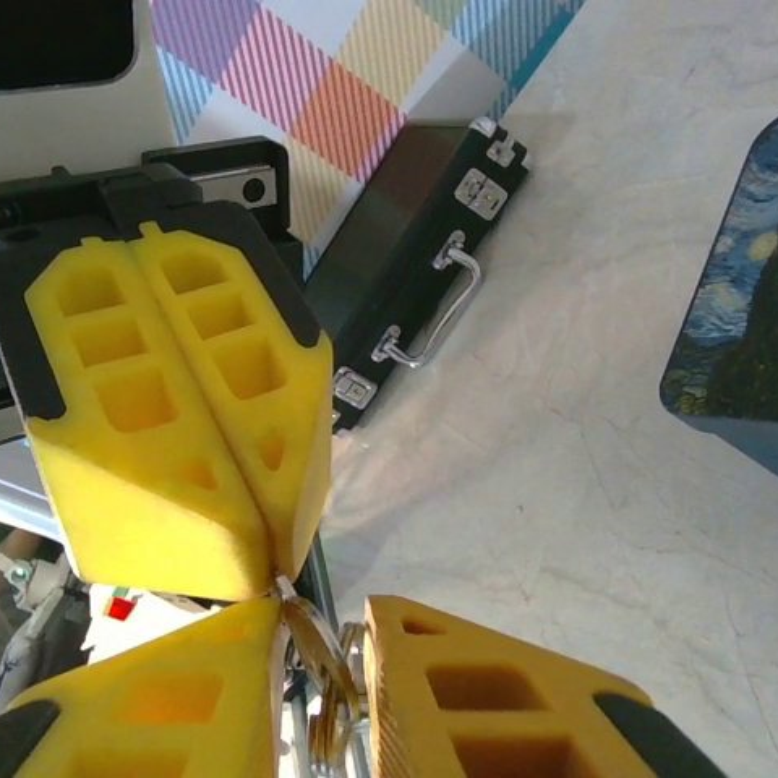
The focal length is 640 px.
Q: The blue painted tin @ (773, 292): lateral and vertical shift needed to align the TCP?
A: 0.153 m to the right, 0.009 m up
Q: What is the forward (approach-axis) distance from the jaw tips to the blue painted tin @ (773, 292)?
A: Around 0.138 m
